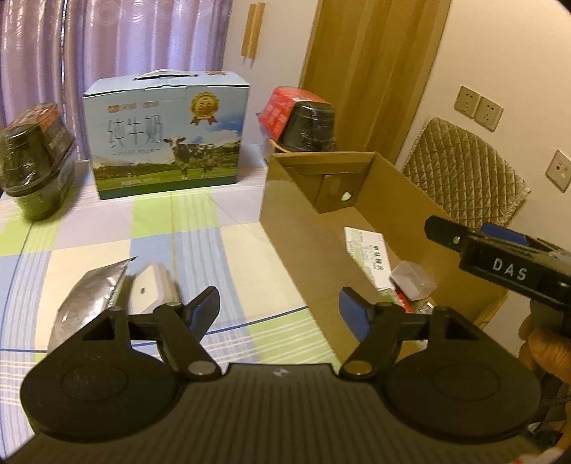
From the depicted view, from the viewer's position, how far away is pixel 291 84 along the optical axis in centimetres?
63.9

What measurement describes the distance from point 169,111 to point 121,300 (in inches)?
11.20

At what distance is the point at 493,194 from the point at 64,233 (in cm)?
99.9

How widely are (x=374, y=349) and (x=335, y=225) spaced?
0.42 metres

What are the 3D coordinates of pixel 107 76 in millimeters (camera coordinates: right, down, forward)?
(-829, -724, 913)

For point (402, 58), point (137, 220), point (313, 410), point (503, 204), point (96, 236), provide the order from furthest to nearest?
1. point (402, 58)
2. point (503, 204)
3. point (137, 220)
4. point (96, 236)
5. point (313, 410)

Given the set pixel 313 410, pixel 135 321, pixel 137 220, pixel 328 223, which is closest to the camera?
pixel 313 410

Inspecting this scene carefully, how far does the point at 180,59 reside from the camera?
3.337ft

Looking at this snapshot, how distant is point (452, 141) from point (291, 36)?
1.891ft

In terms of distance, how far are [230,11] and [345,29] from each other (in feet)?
2.58

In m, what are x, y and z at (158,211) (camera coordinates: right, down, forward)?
(-0.209, -0.029, 0.419)

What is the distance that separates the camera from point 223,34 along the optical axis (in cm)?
101.7

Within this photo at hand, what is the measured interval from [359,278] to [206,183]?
1.168 ft

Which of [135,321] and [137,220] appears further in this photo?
[137,220]

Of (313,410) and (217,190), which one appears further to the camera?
(217,190)

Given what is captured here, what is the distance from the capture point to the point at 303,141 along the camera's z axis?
0.46 meters

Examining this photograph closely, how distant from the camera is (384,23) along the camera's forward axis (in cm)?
53.5

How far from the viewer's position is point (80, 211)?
1.228 ft

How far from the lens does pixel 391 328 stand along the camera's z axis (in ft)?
0.27

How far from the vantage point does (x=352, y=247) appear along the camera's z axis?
1.335 feet

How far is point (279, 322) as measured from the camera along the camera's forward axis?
0.32 meters

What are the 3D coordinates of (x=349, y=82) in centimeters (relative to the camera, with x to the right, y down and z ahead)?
(18.7, -40.0, 64.2)

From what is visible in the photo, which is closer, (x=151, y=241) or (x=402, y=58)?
(x=151, y=241)
